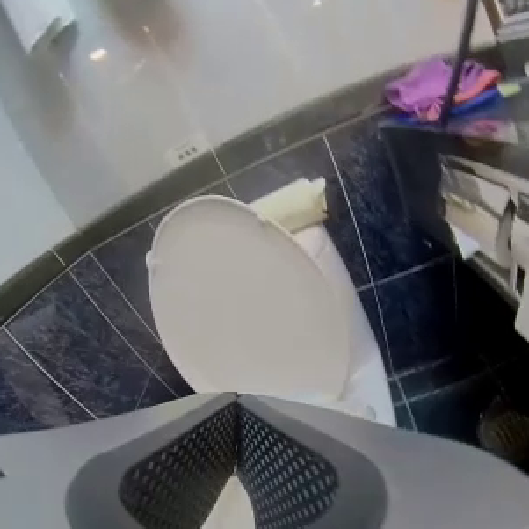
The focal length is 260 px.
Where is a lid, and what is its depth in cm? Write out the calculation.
Position in the image: (246, 311)
Opposite edges: (151, 290), (343, 305)
Apparent size = sqrt((343 - 151)**2 + (305 - 290)**2) = 193 px
Actual size ~ 34.5 cm
Distance = focal length * actual size / apparent size = 260 * 34.5 / 193 = 46.5 cm
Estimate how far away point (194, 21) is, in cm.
42.1
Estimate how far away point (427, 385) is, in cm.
70.8
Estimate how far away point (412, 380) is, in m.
0.754
